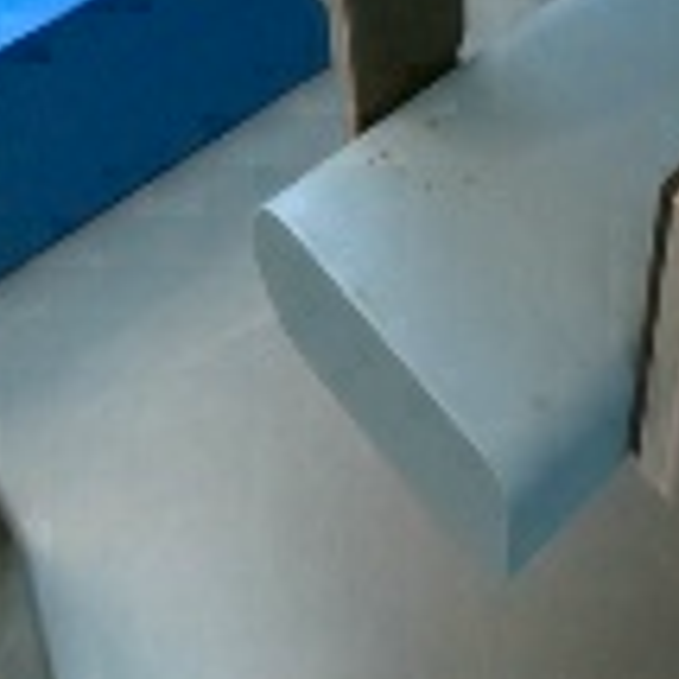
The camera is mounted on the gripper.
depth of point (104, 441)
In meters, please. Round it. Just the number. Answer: 0.27
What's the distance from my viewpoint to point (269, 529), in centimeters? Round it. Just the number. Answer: 25
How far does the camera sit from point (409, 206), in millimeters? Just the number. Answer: 141
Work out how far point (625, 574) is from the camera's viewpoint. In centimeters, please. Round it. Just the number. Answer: 23
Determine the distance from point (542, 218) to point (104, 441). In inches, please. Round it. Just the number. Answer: 7
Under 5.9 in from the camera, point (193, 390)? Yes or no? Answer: no
